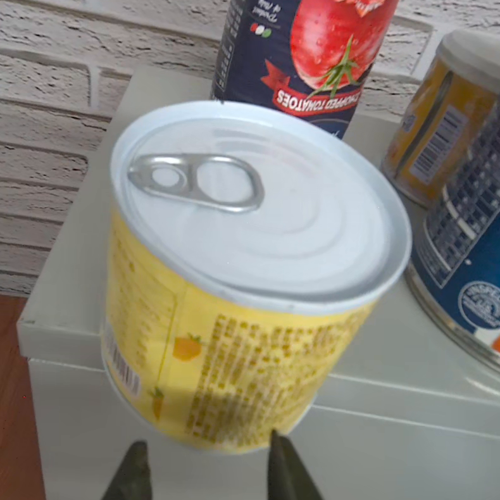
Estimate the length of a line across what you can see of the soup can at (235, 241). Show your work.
True span ≈ 9.2 cm
Endpoints: (124, 400), (314, 128)
Span in pixels = √((314 − 124)² + (400 − 128)²) = 332 px
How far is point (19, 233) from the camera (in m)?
0.530
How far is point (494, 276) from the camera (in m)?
0.149
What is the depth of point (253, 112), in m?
0.132
